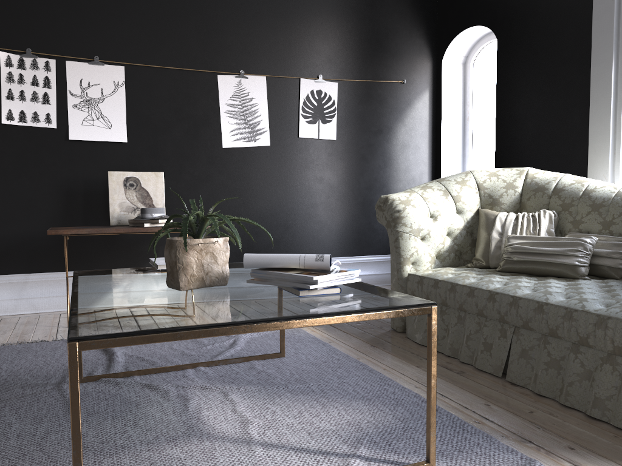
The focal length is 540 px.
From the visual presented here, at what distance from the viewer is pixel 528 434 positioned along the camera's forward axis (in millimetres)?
2067

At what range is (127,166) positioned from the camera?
467 centimetres

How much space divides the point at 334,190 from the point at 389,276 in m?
1.10

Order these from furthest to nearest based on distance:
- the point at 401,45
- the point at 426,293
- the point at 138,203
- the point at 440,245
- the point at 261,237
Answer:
1. the point at 401,45
2. the point at 261,237
3. the point at 138,203
4. the point at 440,245
5. the point at 426,293

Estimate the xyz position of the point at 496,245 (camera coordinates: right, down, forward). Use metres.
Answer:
(1.20, 0.01, 3.49)

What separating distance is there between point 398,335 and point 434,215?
859 mm

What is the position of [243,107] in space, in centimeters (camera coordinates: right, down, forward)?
(-63, -127, 504)

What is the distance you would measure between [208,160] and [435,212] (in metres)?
2.24

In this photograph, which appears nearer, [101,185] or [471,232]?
[471,232]

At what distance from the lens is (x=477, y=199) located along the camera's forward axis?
3.83m

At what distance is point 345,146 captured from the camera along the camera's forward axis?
548 centimetres

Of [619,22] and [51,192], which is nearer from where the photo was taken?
[619,22]

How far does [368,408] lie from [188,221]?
1103 mm

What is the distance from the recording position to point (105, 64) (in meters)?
4.54

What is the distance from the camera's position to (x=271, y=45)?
5106 mm

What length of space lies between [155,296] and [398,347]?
1820 mm

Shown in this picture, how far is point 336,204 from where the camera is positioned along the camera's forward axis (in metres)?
5.49

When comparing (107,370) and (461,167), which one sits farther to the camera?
(461,167)

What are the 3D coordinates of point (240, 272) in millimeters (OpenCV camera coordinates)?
(-331, 134, 2543)

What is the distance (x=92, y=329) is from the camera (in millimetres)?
1399

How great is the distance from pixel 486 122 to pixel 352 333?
10.3ft

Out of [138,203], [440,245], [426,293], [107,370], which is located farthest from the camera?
[138,203]

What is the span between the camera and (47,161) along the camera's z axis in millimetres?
4423
